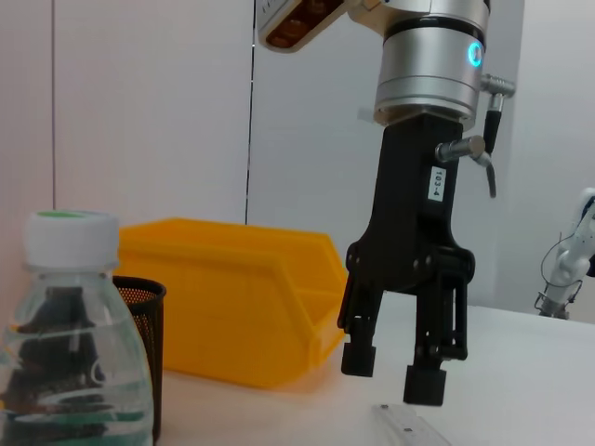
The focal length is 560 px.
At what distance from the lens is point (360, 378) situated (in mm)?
517

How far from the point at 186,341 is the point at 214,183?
39.2 cm

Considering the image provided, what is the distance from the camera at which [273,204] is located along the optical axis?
0.931 meters

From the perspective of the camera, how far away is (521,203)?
7.602 feet

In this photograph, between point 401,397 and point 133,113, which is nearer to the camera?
point 401,397

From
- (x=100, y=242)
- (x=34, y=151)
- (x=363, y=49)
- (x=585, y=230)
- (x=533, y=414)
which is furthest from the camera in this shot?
(x=585, y=230)

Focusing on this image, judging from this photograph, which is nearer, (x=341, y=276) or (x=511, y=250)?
(x=341, y=276)

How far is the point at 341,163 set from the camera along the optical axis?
2.880 ft

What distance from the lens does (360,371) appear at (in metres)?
0.356

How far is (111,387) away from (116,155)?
1.603 ft

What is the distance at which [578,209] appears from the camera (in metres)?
1.993

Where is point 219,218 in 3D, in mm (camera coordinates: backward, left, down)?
(-876, 110, -11)

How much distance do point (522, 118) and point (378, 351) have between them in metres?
1.967

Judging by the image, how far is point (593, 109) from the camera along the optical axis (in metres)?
2.188

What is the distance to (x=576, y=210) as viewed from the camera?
2.018 m

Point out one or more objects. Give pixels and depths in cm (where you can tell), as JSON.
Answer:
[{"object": "black mesh pen holder", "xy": [155, 346]}, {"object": "yellow bin", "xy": [232, 307], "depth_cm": 47.1}, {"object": "clear ruler", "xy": [409, 428]}]

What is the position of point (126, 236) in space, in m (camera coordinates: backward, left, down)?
(-0.543, 0.157, 0.010)

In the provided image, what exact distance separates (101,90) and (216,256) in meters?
0.275
